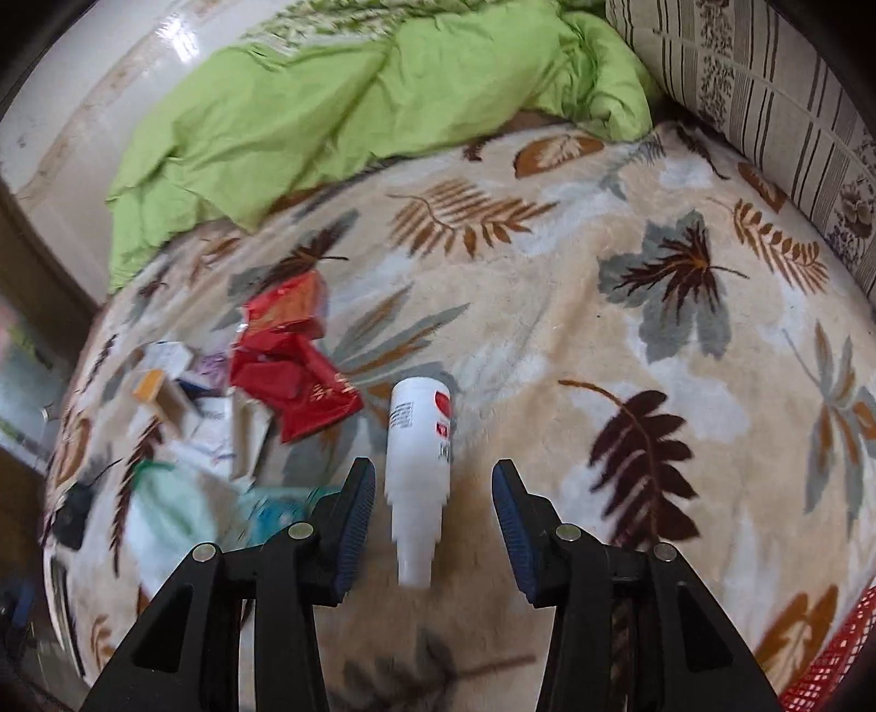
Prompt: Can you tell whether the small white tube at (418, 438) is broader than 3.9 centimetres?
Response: no

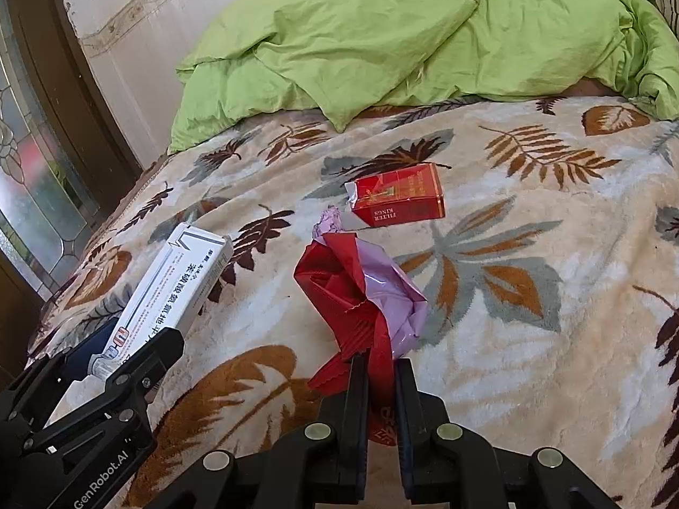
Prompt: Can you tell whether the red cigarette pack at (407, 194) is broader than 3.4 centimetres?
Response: yes

